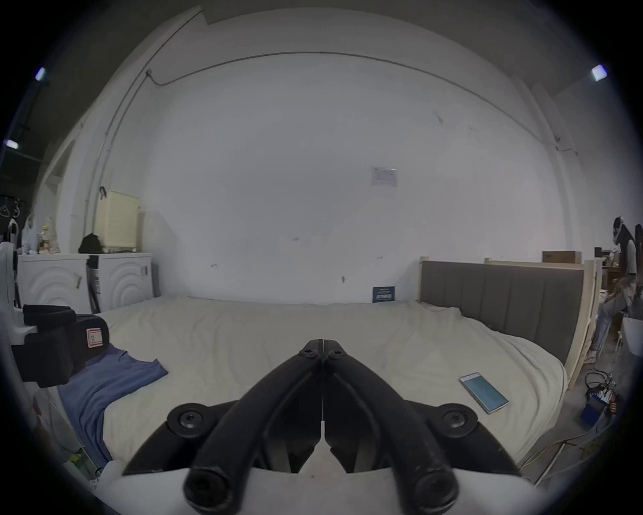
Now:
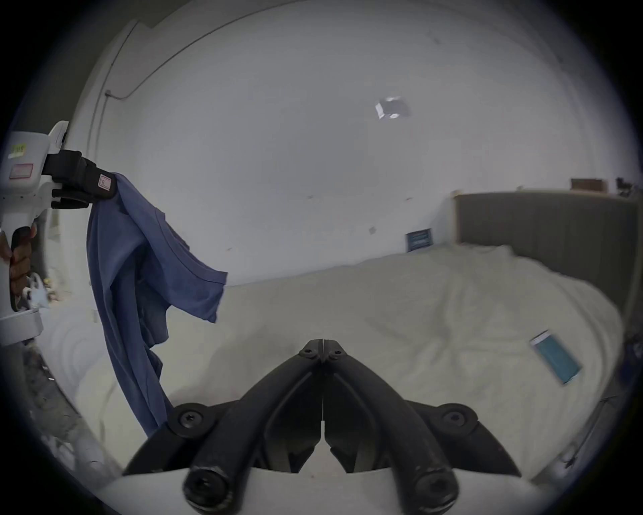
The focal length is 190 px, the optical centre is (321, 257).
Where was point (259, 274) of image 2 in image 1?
[237, 296]
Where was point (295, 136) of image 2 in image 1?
[297, 184]
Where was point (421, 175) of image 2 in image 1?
[396, 239]
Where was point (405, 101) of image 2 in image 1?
[396, 173]
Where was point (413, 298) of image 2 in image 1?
[363, 338]
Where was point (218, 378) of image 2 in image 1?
[194, 367]
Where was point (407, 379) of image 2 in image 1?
hidden
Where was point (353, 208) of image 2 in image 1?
[331, 257]
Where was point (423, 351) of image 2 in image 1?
hidden
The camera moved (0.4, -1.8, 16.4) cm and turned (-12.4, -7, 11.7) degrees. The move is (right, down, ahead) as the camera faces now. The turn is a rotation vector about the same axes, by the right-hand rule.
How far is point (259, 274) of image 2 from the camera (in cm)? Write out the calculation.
Match in image 1: (237, 296)
Lens distortion: too large to triangulate
Depth by eye ≈ 126.6 cm
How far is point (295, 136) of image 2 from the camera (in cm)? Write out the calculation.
Match in image 1: (297, 184)
Lens distortion: too large to triangulate
Depth by eye ≈ 105.2 cm
